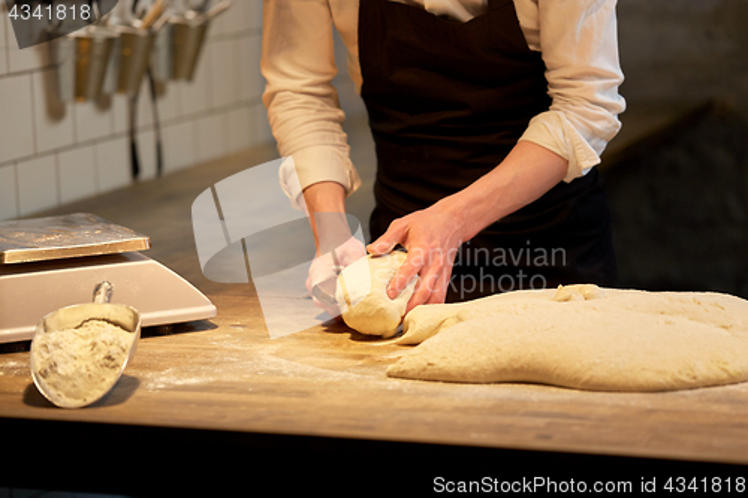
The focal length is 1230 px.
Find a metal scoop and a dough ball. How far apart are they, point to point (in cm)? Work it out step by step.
Metal scoop: at (77, 322), depth ~ 146.5 cm
Dough ball: at (373, 295), depth ~ 160.8 cm
Difference across the image ~ 35.4 cm
Depth difference = 160.8 - 146.5 = 14.3 cm
Total distance = sqrt(difference across the image**2 + depth difference**2) = sqrt(35.4**2 + 14.3**2) = 38.2 cm
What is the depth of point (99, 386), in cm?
138.0
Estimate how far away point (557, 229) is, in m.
1.974
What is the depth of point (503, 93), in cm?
189.7
